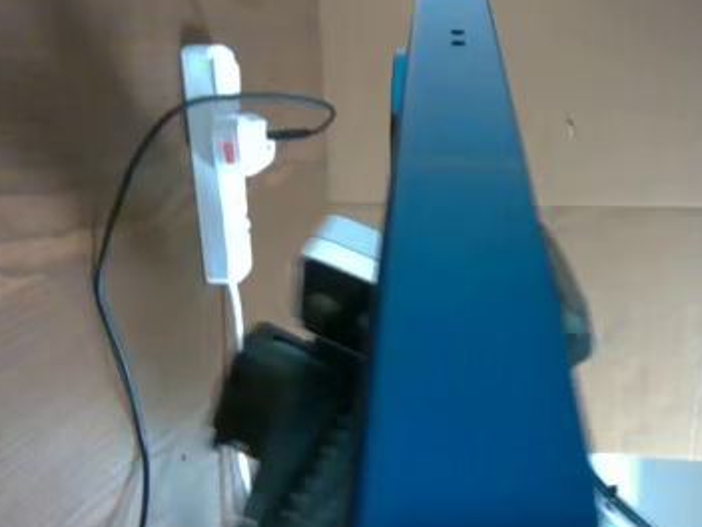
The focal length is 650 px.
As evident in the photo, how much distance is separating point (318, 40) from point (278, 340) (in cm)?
75.8

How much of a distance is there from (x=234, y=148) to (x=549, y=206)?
52.8 centimetres

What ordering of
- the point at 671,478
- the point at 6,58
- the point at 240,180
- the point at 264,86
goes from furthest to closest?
the point at 671,478 → the point at 264,86 → the point at 240,180 → the point at 6,58

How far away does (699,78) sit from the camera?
0.824 meters

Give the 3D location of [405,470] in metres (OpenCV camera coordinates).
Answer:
(0.005, 0.017, 0.054)

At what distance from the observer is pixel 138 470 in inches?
19.69

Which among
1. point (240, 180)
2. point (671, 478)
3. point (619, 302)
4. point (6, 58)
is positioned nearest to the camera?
point (6, 58)

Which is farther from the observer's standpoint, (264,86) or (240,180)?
(264,86)

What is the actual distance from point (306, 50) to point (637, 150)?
474 mm

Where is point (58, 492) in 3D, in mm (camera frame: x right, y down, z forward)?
(-175, 139, 415)

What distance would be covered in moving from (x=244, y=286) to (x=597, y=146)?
0.526 meters

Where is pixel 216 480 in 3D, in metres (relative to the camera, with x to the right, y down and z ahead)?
(-0.125, 0.205, 0.631)

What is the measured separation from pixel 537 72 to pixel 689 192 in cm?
27.3

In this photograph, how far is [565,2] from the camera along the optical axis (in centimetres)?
84.8

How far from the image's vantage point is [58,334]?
0.414 meters

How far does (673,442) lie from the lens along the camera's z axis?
95.7 centimetres

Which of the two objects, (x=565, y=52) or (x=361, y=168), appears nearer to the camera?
(x=565, y=52)

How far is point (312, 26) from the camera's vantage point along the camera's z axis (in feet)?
3.002

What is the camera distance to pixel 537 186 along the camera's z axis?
91.1cm

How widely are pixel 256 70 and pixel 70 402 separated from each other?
1.394 ft

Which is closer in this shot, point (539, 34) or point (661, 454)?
point (539, 34)

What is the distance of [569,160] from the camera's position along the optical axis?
2.928 feet

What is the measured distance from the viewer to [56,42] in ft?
1.351
